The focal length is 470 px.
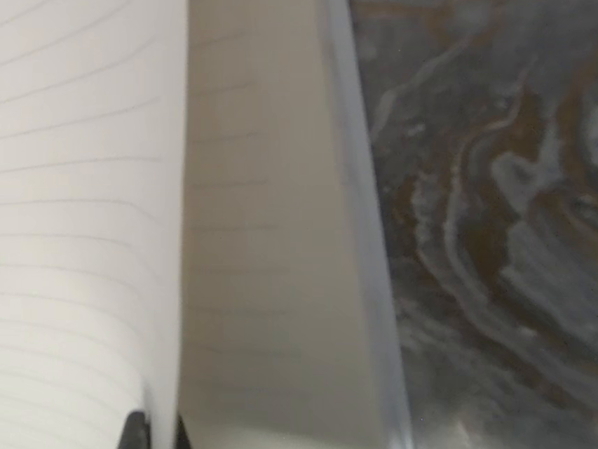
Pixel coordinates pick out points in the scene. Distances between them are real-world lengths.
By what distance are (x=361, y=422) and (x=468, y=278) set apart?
0.111 ft

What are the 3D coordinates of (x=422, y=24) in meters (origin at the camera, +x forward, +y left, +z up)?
(0.082, -0.019, 0.030)

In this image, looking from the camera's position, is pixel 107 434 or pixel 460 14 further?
pixel 107 434

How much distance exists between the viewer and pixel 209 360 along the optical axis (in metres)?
0.109

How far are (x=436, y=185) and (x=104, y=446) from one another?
106 millimetres

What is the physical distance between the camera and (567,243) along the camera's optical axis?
0.087 m

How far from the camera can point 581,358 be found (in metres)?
0.091

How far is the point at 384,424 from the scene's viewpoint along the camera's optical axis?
102mm

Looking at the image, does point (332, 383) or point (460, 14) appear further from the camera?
point (332, 383)

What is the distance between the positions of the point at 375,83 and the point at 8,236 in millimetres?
96

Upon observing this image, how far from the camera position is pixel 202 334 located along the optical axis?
0.108 meters

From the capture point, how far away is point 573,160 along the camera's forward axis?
83 mm

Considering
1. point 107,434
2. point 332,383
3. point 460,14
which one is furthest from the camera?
point 107,434

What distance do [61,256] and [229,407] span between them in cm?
5.2

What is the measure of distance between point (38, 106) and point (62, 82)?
1.0 cm

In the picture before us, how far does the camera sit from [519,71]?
0.081 metres

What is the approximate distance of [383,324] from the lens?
9.7 cm

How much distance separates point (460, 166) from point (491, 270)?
1.7 centimetres

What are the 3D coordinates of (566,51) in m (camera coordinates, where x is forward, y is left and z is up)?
(0.079, -0.036, 0.024)

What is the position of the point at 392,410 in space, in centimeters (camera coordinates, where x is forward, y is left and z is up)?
(10.1, -1.6, -3.2)

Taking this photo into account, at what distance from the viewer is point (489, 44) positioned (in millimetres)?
81

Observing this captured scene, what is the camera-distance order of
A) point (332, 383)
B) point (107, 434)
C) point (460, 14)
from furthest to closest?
point (107, 434) > point (332, 383) > point (460, 14)
